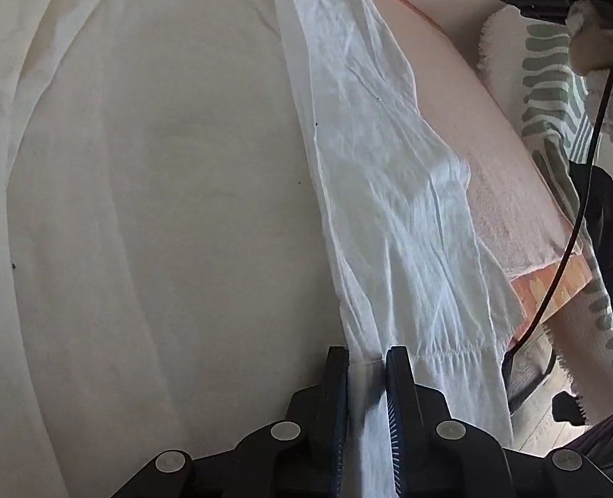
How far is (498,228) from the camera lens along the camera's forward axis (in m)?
0.280

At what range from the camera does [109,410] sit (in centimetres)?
7.4

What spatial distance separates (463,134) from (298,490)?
0.359 meters

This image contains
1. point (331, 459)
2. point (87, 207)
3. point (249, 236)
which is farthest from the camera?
point (249, 236)

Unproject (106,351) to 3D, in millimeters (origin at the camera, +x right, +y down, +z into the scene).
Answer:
(-50, 24, 81)

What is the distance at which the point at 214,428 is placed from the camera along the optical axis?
8.6 centimetres

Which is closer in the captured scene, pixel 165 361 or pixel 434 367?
pixel 165 361

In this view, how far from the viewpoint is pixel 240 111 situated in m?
0.148

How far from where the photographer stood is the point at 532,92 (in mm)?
651

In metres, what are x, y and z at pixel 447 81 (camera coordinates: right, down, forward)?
(0.171, -0.215, 0.420)

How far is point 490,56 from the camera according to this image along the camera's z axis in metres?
0.672

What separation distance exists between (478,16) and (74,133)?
2.992ft

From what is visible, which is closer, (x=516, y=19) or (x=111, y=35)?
(x=111, y=35)

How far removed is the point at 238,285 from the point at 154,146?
56mm

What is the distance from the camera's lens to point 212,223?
116 mm

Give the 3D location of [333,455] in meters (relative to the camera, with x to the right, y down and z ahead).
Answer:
(0.004, 0.044, 0.071)

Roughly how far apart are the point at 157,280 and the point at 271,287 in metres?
0.036

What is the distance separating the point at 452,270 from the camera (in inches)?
6.94

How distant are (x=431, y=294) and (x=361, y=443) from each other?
77mm

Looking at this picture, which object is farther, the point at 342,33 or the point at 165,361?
the point at 342,33

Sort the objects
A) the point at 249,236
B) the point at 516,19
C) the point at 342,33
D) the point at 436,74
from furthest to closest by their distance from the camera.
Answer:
the point at 516,19, the point at 436,74, the point at 342,33, the point at 249,236

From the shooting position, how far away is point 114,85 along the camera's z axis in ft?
0.388

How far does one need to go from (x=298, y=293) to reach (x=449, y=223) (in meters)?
0.112
